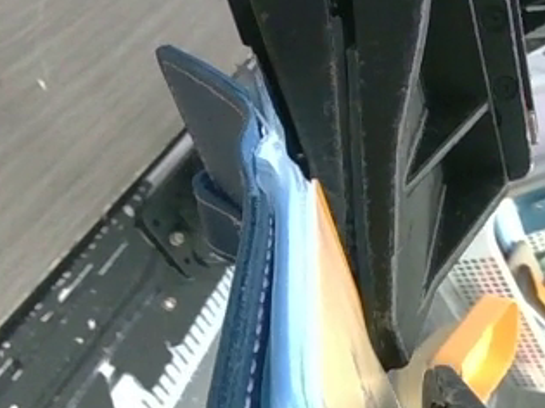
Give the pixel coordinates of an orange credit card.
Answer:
[352, 344]

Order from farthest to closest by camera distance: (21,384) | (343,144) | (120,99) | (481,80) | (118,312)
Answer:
(120,99)
(118,312)
(21,384)
(481,80)
(343,144)

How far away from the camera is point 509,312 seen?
2.936 feet

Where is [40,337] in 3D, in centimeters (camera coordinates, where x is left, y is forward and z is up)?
(14.8, 50.5, -8.8)

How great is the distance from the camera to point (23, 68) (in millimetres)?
570

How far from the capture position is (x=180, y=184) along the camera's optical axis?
64.9cm

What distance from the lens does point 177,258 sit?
617mm

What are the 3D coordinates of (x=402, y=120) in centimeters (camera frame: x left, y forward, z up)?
(-2.6, 15.0, 1.7)

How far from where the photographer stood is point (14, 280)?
50.6cm

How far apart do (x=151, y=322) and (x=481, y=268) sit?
53.4 centimetres

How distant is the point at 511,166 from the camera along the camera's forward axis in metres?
0.20

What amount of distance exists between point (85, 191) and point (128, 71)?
0.13m

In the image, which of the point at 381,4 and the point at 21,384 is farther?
the point at 21,384

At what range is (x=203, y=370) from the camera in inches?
23.84

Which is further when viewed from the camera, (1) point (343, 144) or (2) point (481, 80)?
(2) point (481, 80)

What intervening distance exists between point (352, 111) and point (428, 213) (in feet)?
0.11

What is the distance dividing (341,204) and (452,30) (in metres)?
0.06

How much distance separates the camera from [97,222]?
0.58 metres
